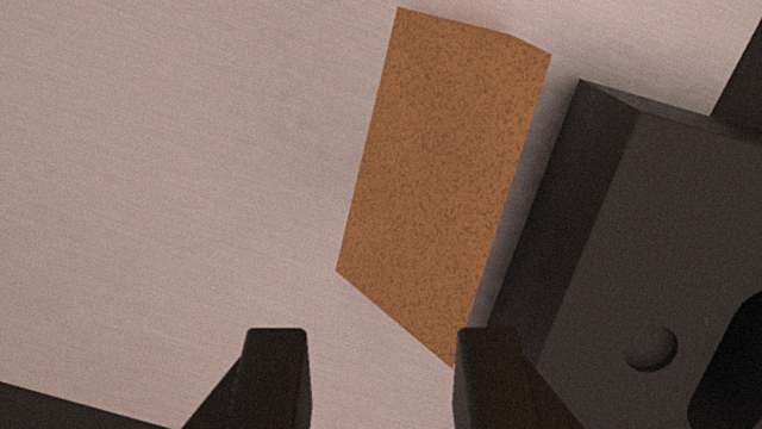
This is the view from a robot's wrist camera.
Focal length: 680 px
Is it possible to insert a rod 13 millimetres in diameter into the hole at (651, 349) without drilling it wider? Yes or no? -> Yes
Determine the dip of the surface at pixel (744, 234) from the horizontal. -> 0°
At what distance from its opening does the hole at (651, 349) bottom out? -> 4 millimetres
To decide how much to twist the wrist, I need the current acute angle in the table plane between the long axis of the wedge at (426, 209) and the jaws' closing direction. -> 76°
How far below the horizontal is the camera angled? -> 70°
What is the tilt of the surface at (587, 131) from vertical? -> 0°
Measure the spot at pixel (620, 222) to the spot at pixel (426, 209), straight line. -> 68 millimetres
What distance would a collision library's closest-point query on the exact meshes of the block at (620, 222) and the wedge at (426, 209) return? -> 27 millimetres
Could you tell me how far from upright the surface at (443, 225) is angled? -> 36°
